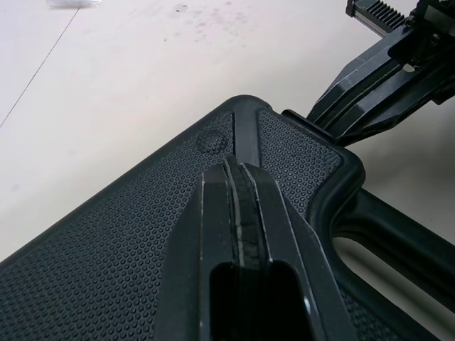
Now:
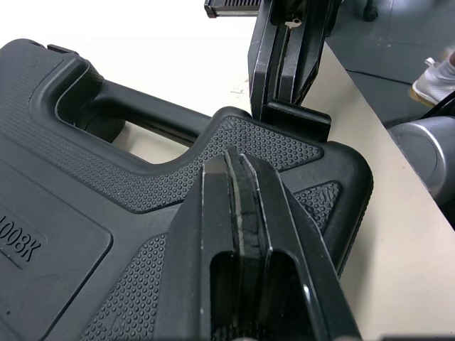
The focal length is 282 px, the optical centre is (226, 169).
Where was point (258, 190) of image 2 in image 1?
on the gripper
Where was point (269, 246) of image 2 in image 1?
on the gripper
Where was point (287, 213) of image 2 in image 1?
on the gripper
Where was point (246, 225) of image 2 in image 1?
on the gripper
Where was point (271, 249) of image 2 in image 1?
on the gripper
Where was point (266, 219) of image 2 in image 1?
on the gripper
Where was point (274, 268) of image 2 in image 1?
on the gripper
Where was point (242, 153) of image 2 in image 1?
on the gripper
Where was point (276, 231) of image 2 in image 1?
on the gripper
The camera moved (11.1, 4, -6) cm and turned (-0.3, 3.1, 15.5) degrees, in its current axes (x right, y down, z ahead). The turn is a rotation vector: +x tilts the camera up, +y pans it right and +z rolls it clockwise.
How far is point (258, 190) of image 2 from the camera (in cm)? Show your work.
Match in image 1: it moves with the camera, so can't triangulate
Estimated depth ≈ 6.9 cm
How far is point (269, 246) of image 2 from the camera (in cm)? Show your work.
Match in image 1: it moves with the camera, so can't triangulate
Estimated depth ≈ 5.6 cm
